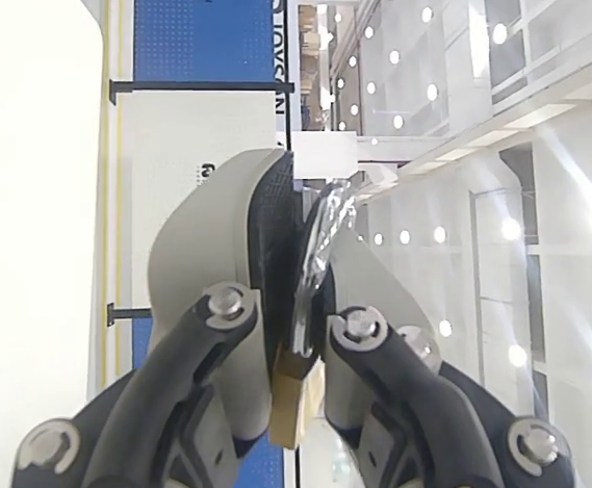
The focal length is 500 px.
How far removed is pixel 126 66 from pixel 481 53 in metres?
7.057

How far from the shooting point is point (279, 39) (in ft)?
10.230

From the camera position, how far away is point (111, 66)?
3058 millimetres

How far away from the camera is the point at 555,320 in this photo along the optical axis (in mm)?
8226

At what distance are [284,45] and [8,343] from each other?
301.6cm

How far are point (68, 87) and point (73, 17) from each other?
0.083m

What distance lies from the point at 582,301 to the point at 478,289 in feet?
6.155

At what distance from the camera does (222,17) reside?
3.095 m

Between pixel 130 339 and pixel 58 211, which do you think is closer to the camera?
pixel 58 211

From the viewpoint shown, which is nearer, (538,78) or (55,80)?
(55,80)

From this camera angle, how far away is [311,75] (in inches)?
427.89

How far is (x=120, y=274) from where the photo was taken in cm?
314.2

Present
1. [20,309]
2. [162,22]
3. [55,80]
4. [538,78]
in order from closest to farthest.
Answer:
[20,309]
[55,80]
[162,22]
[538,78]

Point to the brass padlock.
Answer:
[290,395]

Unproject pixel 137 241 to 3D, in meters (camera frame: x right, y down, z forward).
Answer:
(-0.986, -0.015, 3.135)

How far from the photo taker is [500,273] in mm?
8869

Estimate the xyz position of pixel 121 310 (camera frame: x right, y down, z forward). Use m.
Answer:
(-1.076, 0.408, 3.122)

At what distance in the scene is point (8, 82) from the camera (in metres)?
0.412
